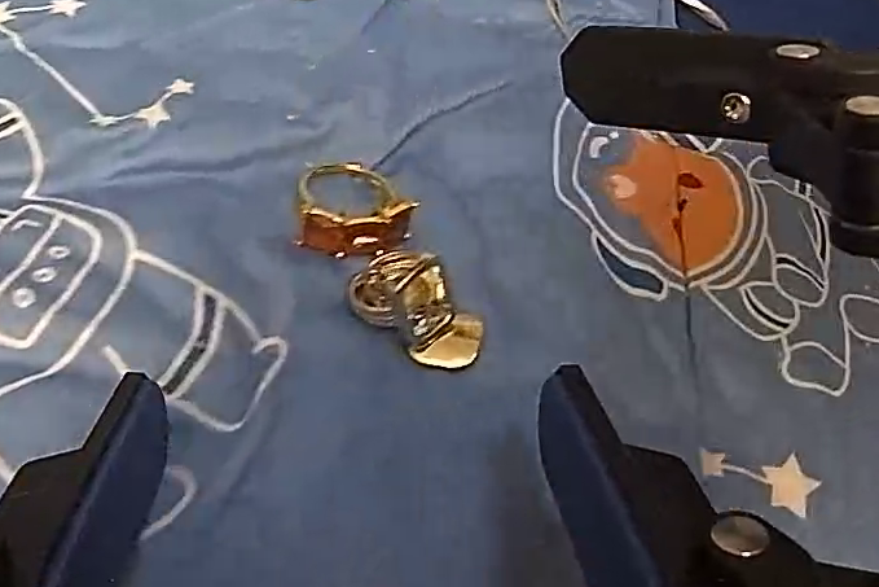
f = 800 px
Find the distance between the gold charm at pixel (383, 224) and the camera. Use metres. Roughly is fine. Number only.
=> 0.16
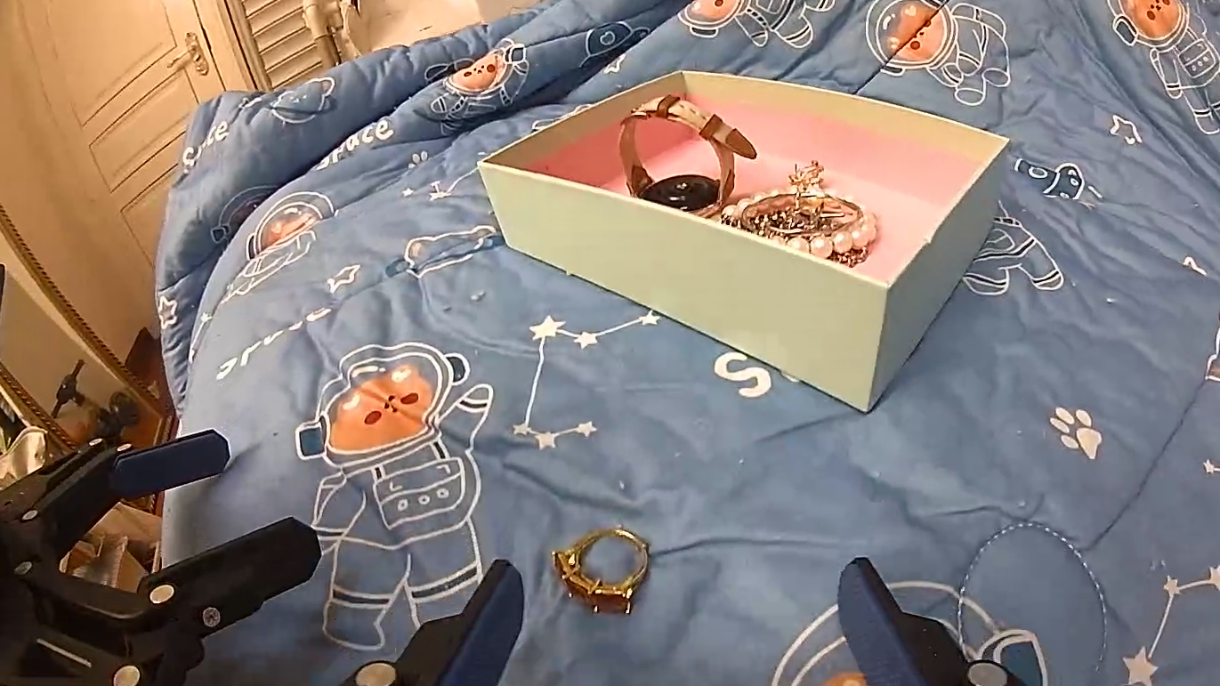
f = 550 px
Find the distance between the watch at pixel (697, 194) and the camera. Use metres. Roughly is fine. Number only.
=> 0.25
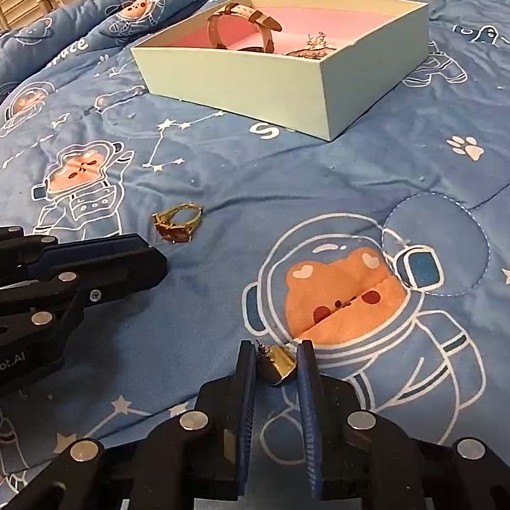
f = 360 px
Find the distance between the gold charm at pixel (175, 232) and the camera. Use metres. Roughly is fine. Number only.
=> 0.17
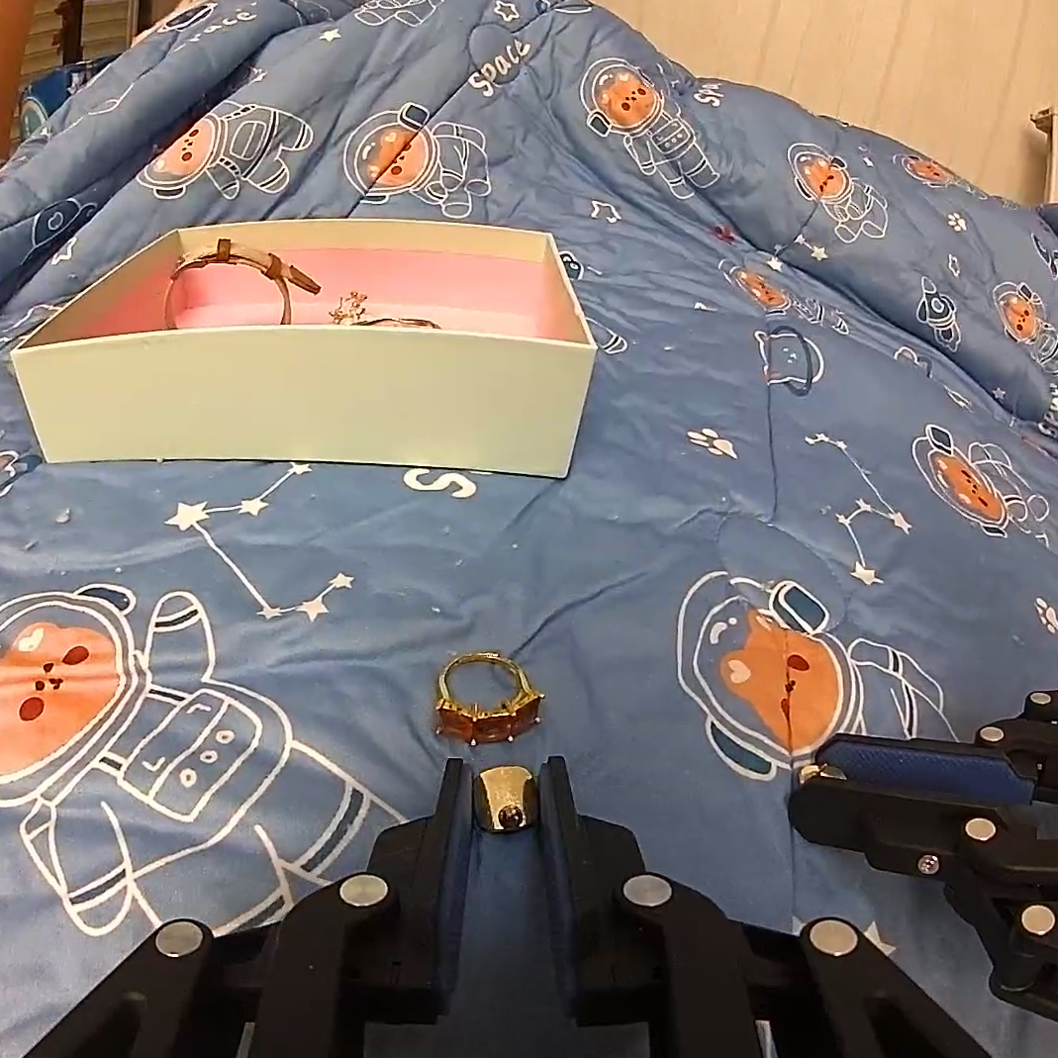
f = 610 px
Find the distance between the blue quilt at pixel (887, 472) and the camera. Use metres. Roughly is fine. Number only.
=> 0.25
